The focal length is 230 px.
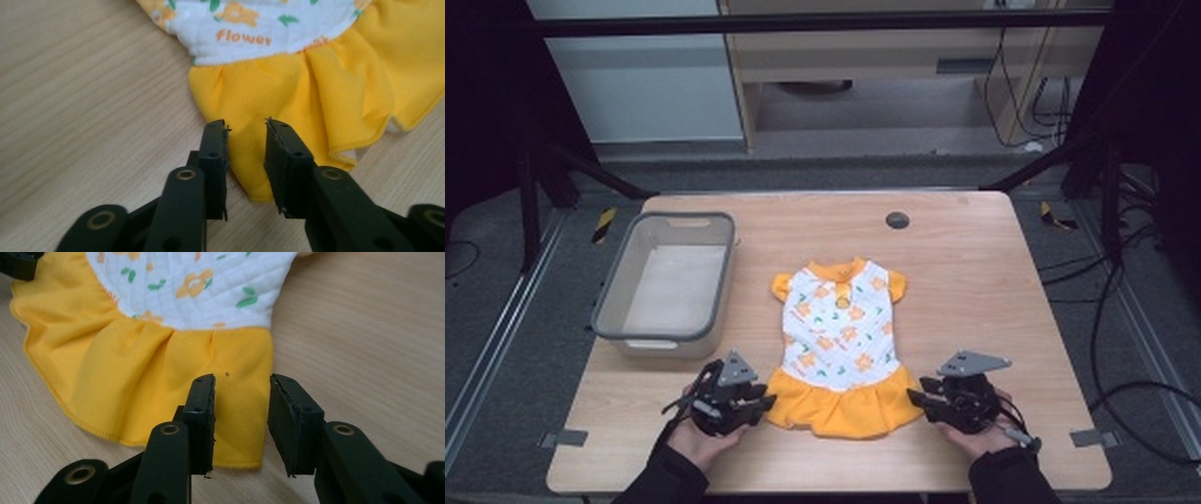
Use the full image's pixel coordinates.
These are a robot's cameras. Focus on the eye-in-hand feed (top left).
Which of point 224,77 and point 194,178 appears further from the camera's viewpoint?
point 224,77

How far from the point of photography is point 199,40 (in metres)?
0.138

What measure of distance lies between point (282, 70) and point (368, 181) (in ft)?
0.244

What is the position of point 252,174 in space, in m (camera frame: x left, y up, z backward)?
(-0.012, -0.020, -0.095)

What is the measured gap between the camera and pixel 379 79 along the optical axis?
0.122m

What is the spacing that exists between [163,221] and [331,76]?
0.355ft

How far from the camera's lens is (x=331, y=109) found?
0.114 metres

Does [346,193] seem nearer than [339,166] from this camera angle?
Yes

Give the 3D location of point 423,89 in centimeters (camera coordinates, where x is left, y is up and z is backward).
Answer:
(-12.2, 2.2, -13.7)

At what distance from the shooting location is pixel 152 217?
6.6 centimetres

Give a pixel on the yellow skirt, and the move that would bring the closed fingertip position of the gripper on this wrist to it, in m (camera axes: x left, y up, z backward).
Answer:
[315,89], offset (-0.040, 0.027, -0.007)

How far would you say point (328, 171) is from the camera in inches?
2.80

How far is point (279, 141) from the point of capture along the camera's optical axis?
80 millimetres

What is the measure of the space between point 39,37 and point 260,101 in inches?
5.84

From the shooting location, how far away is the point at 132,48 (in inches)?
5.71

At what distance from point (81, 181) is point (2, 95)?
72mm

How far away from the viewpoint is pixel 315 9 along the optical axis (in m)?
0.152

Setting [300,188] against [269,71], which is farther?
[269,71]
